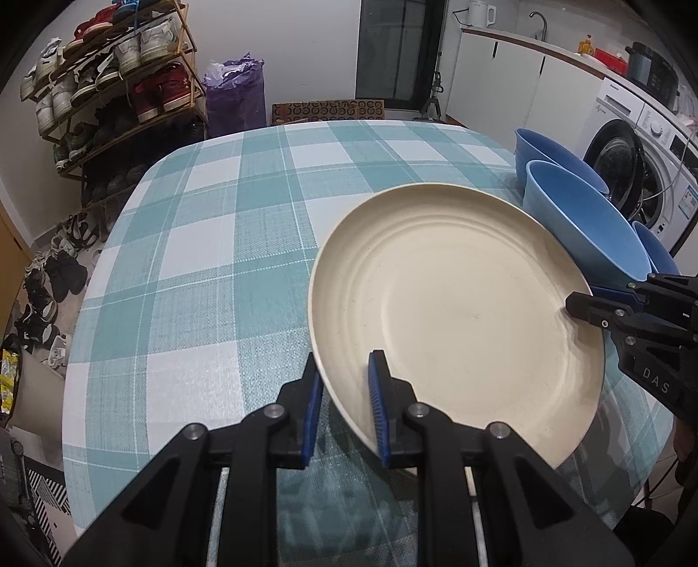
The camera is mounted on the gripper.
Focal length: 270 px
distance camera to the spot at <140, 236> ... 9 in
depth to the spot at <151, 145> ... 28 in
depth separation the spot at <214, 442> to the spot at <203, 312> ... 5 in
